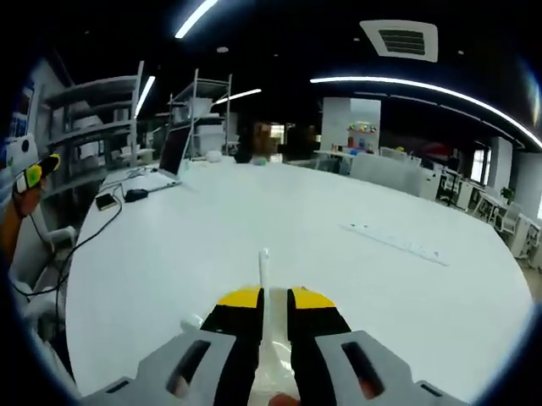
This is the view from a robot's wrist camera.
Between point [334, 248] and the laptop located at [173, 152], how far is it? 0.80 m
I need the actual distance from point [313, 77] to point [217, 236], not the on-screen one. 4.42 m
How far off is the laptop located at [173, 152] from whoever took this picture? 0.73 m
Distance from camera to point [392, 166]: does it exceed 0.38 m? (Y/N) Y
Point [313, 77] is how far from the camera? 3.37 m
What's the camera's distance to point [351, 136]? 3.47 m
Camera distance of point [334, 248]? 0.32 m
